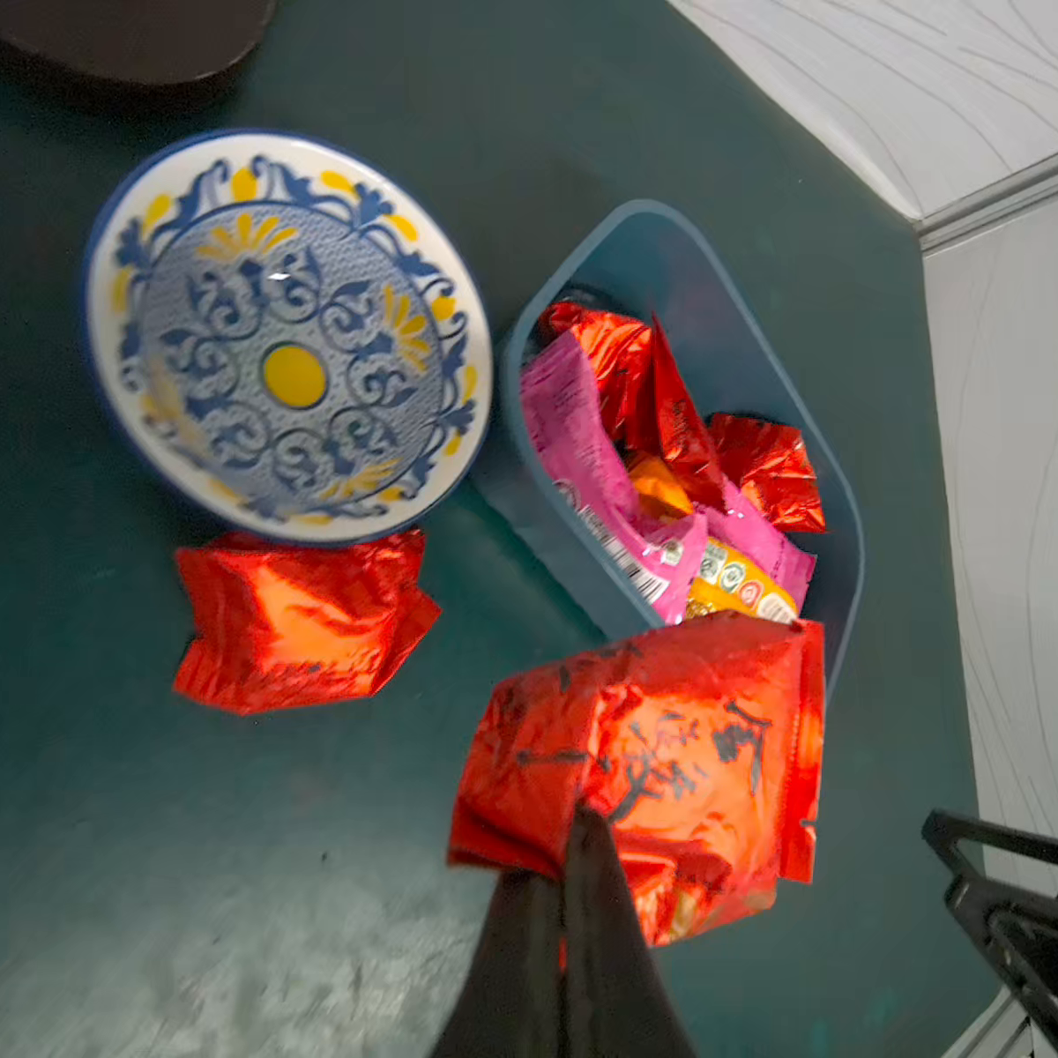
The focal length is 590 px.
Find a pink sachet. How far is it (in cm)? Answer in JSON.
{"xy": [658, 553], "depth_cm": 24.2}
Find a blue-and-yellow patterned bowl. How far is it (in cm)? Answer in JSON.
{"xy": [287, 328], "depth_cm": 21.4}
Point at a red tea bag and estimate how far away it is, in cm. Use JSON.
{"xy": [670, 729], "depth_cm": 9.1}
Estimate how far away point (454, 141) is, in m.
0.282
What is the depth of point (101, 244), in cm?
14.7
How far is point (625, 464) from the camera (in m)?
0.283
